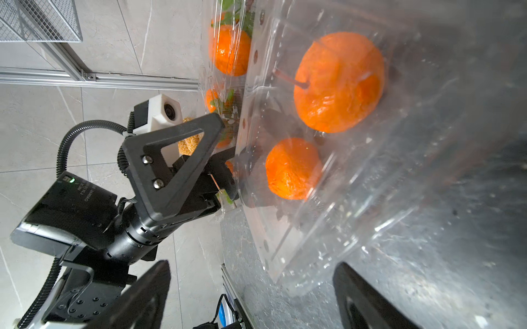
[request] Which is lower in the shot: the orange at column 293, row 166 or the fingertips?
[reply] the fingertips
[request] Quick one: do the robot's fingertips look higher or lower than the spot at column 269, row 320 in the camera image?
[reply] higher
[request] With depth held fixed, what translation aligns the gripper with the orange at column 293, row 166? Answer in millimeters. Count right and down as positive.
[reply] +35, -13
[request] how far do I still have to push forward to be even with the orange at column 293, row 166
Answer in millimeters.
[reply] 86
